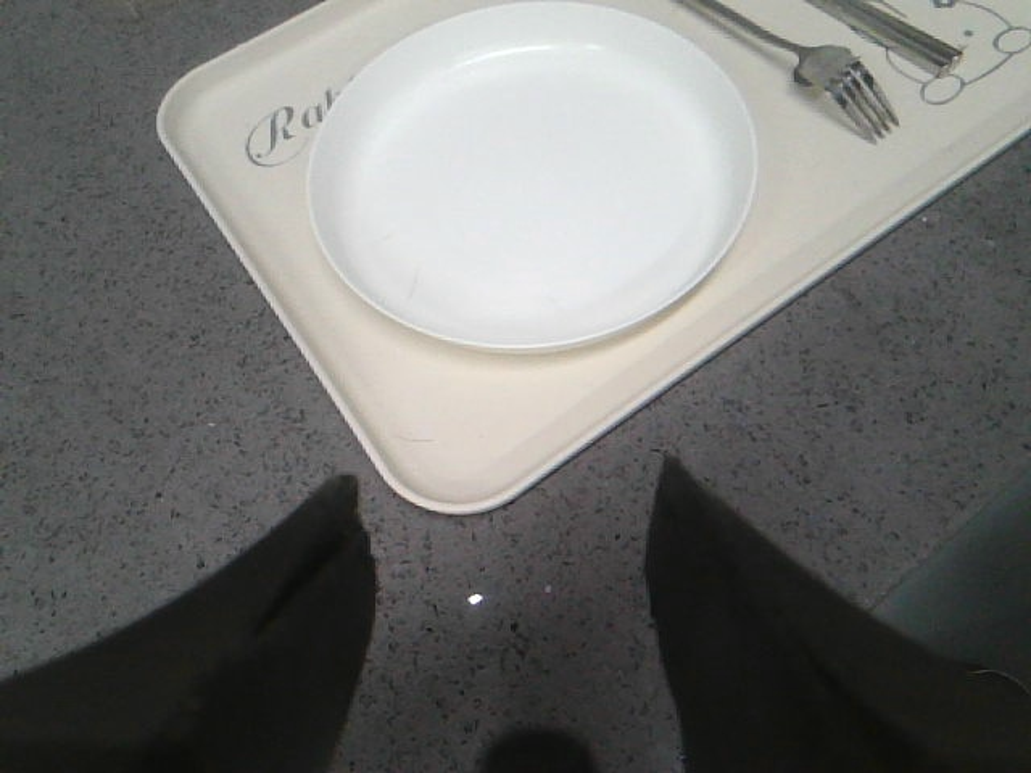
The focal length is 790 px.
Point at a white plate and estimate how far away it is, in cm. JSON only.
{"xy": [532, 173], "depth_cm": 34.1}
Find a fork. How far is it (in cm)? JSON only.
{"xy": [828, 68], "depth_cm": 34.5}
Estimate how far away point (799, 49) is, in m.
0.355
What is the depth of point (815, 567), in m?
0.253
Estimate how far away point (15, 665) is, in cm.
26.3
